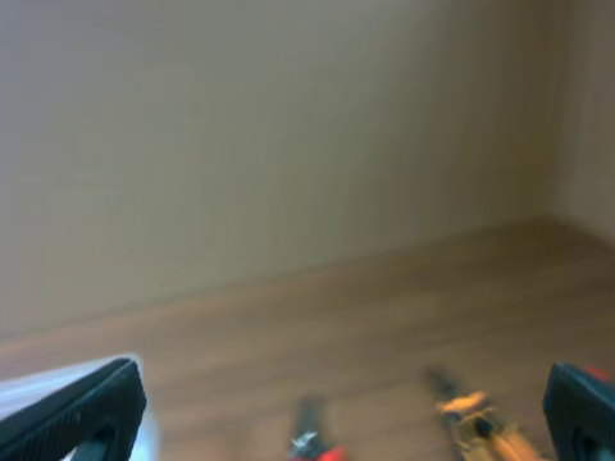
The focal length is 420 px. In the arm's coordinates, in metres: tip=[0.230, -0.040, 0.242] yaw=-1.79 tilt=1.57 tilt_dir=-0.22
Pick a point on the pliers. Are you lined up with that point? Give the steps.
Pliers: pixel (310, 434)
Where the gripper would land, going straight down: below the image
Error right in the image ≈ -0.068 m
Error up in the image ≈ 0.207 m
Image right, in the arm's axes = (cos(yaw), sin(yaw)) = (cos(-1.79), sin(-1.79)) = (-0.217, -0.976)
Image up, in the arm's axes = (-sin(yaw), cos(yaw)) = (0.976, -0.217)
Move = error right × image right + error up × image up = -0.068 × (-0.217, -0.976) + 0.207 × (0.976, -0.217) = (0.217, 0.021) m
Goal = tip + move = (0.230, -0.040) + (0.217, 0.021) = (0.447, -0.019) m
Length of the move = √(0.217² + 0.021²) = 0.218 m
Lined up (within 0.02 m)? 0.218 ≥ 0.02, so no
